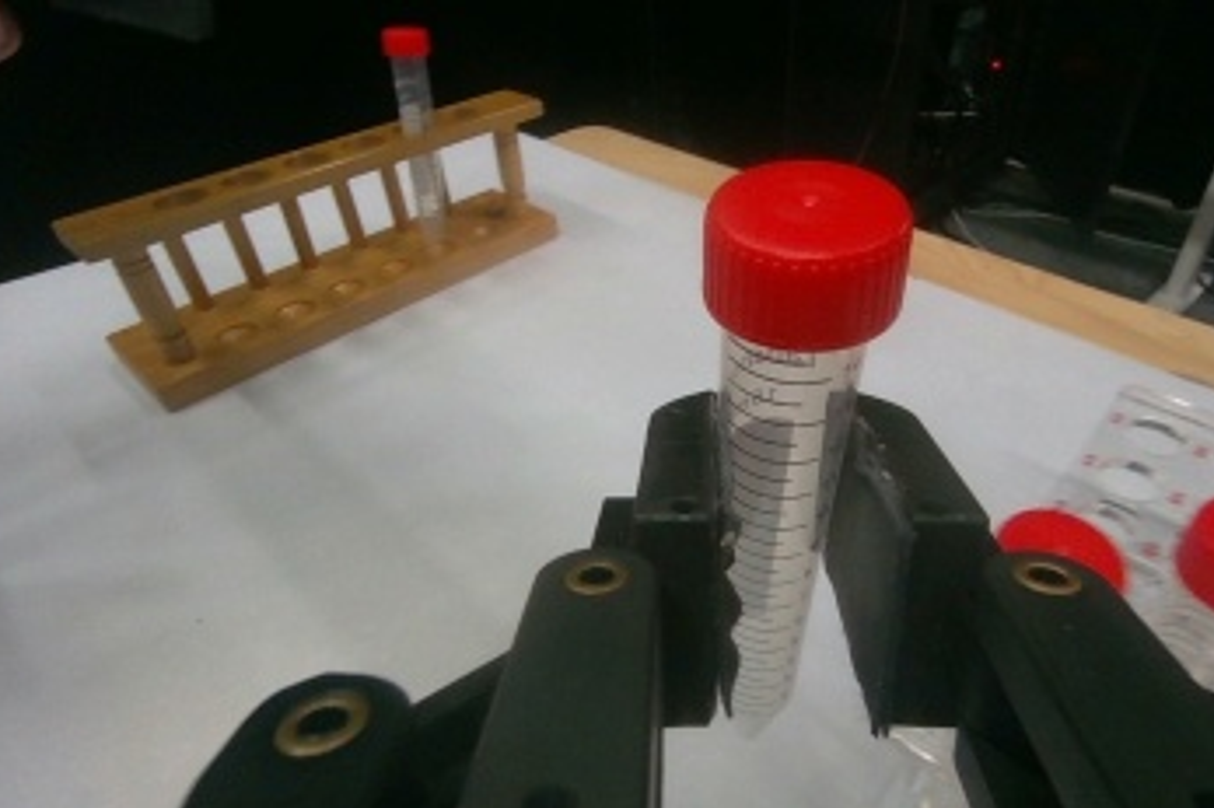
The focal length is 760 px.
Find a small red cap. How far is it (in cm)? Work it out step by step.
Position in the image: (809, 222)
Opposite edges: (704, 255), (907, 255)
Size in pixels = 907 - 704 = 203 px
Physical size: about 1.7 cm
Distance from the camera = focal length * physical size / size in pixels = 760 * 1.7 / 203 = 6.4 cm
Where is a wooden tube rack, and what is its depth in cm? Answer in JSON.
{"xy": [201, 344], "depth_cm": 36.9}
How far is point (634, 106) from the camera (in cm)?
163.7
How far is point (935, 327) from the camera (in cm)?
40.2
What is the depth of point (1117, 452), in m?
0.22
